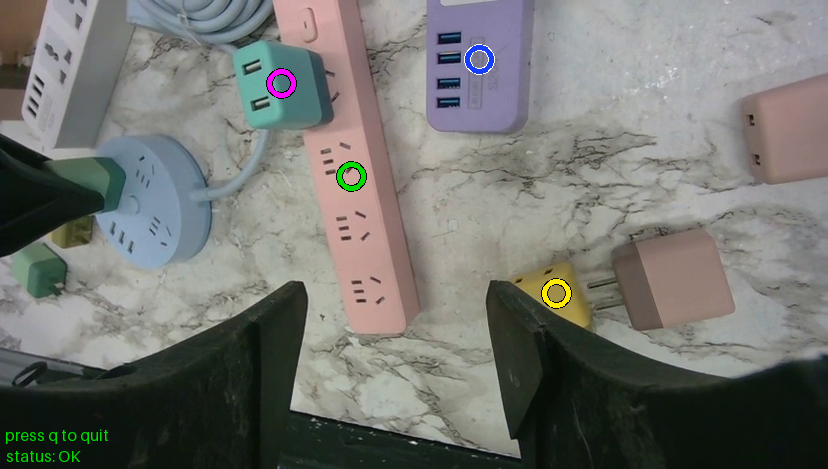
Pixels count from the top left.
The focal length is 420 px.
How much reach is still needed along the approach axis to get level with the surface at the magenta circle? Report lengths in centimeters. 11.3 centimetres
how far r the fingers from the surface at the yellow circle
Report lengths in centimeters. 11.3 centimetres
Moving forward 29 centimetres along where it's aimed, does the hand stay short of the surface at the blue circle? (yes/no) no
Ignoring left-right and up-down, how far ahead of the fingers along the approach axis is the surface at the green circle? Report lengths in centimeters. 11.0 centimetres
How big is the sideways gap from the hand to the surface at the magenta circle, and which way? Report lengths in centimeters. 5.9 centimetres left
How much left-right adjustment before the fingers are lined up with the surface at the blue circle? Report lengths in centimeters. 3.9 centimetres right
